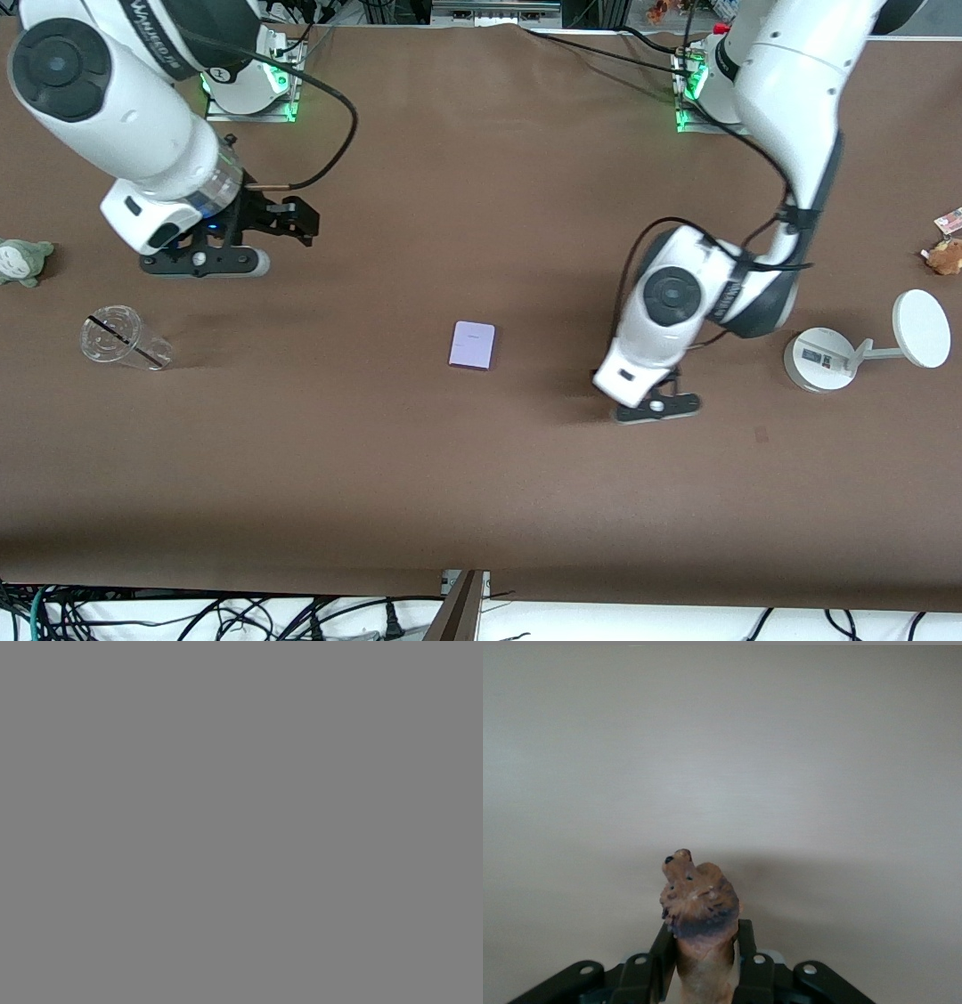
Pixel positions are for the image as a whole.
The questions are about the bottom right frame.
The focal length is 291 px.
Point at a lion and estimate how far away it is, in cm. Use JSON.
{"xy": [699, 907], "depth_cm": 11.8}
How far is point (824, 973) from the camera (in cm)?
10.5
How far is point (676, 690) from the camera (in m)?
0.24
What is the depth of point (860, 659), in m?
0.23
